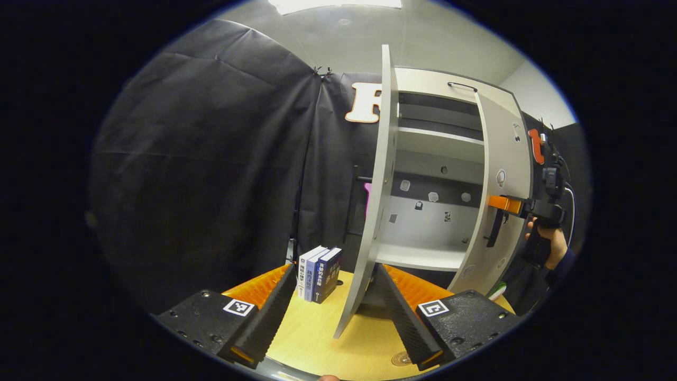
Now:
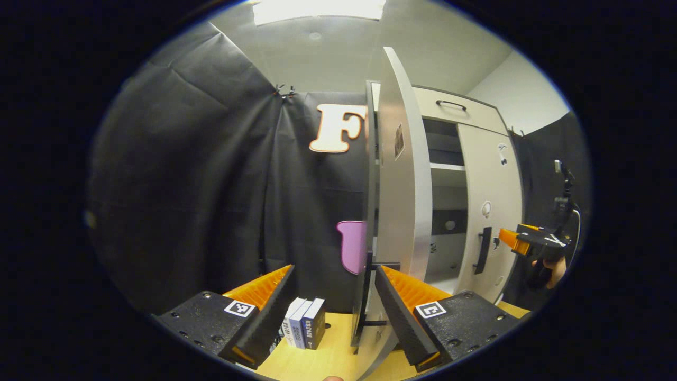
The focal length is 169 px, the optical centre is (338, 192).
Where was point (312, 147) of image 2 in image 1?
[347, 118]
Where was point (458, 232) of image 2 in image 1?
[471, 205]
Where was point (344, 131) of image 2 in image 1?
[375, 105]
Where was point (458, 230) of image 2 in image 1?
[472, 203]
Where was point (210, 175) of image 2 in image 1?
[261, 138]
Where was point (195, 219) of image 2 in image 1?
[248, 170]
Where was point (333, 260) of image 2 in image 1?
[358, 215]
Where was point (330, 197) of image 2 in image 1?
[360, 160]
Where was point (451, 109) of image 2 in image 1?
[462, 90]
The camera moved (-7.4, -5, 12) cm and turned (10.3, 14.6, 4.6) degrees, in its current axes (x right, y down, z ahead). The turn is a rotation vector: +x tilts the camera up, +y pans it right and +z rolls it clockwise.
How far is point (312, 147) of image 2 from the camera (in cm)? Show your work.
Same point in image 1: (347, 118)
Lens distortion: too large to triangulate
Estimated depth ~ 72.1 cm
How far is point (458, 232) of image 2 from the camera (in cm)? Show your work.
Same point in image 1: (471, 205)
Lens distortion: too large to triangulate
Estimated depth ~ 56.9 cm
